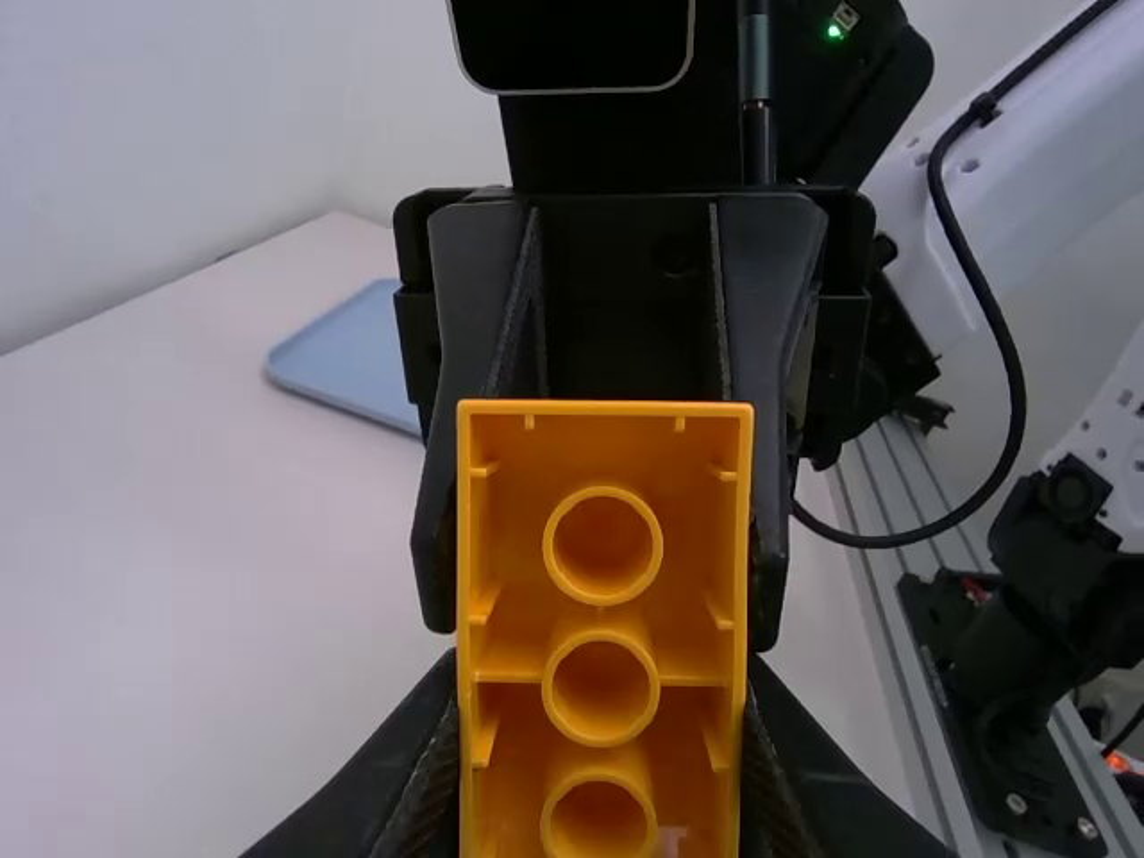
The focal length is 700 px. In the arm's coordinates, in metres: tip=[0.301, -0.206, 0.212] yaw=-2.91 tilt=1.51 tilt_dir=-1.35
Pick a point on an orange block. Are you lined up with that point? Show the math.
Orange block: pixel (605, 510)
Going straight down, the gripper lands at: (590, 688)
Error right in the image ≈ -0.007 m (measured in the arm's xy plane; from this camera angle, the point appears right of the landing spot)
Error up in the image ≈ -0.002 m
Image right, in the arm's axes = (cos(yaw), sin(yaw)) = (cos(-2.91), sin(-2.91)) = (-0.973, -0.230)
Image up, in the arm's axes = (-sin(yaw), cos(yaw)) = (0.230, -0.973)
Move = error right · image right + error up · image up = -0.007 · (-0.973, -0.230) + (-0.002) · (0.230, -0.973) = (0.006, 0.004) m
Target = tip + move = (0.301, -0.206) + (0.006, 0.004) = (0.307, -0.202) m
Length of the move = √(0.006² + 0.004²) = 0.007 m
Lined up (within 0.02 m)? 0.007 < 0.02, so yes
